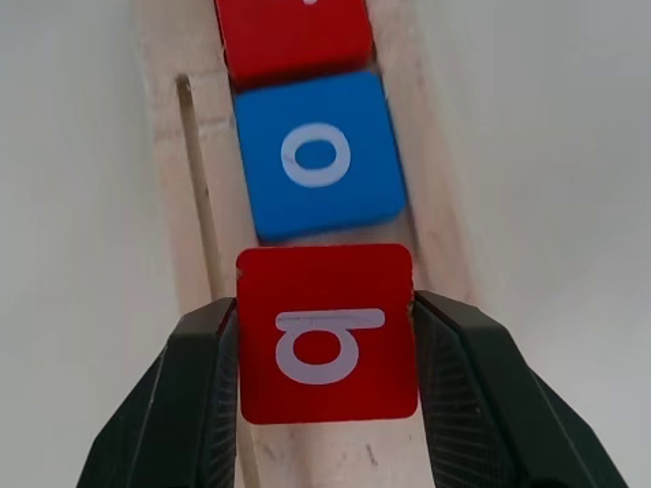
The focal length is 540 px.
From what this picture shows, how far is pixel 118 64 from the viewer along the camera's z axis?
0.422 ft

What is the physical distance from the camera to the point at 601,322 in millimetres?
119

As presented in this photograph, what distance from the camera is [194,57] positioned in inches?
4.79

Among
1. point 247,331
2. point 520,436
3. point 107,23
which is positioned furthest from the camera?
point 107,23

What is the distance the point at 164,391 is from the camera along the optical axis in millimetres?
66

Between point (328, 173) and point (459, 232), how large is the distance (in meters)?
0.030

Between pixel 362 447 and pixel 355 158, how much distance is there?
60mm

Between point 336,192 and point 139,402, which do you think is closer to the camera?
point 139,402

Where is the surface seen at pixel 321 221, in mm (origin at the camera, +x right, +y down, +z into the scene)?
(-1, -5, 111)

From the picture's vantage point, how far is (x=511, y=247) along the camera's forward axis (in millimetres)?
120

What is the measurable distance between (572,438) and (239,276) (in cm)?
5.9

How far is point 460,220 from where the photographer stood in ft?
0.377

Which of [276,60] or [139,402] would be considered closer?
[139,402]

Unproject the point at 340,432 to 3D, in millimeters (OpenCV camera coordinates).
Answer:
(3, 39, 110)

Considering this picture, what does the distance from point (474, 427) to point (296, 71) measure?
8.1 cm

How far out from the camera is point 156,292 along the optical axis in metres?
0.122

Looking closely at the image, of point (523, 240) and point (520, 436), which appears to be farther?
point (523, 240)

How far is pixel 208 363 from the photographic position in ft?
0.231

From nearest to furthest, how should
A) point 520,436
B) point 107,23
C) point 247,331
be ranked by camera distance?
point 520,436, point 247,331, point 107,23

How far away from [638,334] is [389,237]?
0.058 m

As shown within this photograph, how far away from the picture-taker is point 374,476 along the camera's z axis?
0.109 meters

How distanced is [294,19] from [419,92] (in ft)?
0.101

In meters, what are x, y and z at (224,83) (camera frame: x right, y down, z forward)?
(-0.023, -0.036, 0.120)
